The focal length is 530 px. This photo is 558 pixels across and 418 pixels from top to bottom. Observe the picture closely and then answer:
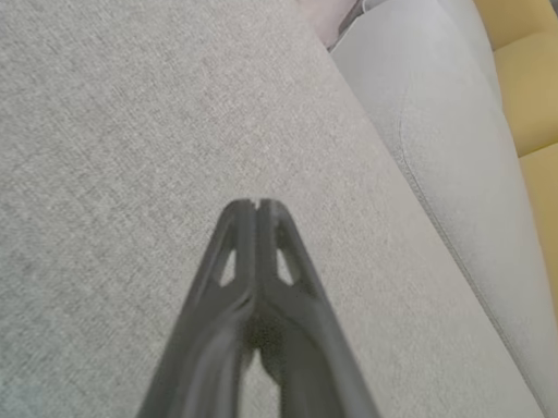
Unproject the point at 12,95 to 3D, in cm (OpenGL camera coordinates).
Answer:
(-7.6, 3.2, -14.6)

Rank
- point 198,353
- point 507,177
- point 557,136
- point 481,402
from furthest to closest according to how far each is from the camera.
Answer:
point 557,136 > point 507,177 > point 481,402 > point 198,353

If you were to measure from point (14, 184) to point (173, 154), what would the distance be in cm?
6.3

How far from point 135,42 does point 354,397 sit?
0.548 ft

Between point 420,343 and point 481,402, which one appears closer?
point 420,343

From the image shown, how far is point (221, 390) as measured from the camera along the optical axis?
6.8 centimetres

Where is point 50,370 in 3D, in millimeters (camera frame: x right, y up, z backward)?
(-57, -40, -132)

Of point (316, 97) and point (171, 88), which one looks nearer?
point (171, 88)

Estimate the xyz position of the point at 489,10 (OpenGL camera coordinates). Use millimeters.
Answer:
(1027, 971, -2582)

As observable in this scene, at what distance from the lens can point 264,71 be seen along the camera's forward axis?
10.82 inches

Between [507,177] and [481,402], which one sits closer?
[481,402]

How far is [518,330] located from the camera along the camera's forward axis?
2.387ft

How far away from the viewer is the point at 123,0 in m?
0.199

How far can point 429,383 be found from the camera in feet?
0.964

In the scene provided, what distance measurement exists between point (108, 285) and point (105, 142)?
0.153 feet

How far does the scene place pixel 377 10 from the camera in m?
1.440

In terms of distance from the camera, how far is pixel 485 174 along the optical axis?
2.684 ft

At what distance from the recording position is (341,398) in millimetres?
65

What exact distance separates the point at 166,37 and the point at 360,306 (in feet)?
0.499

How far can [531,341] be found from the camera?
29.52 inches

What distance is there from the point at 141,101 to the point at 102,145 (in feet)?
0.092

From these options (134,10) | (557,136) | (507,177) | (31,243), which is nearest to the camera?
(31,243)

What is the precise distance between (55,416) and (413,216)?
314 mm
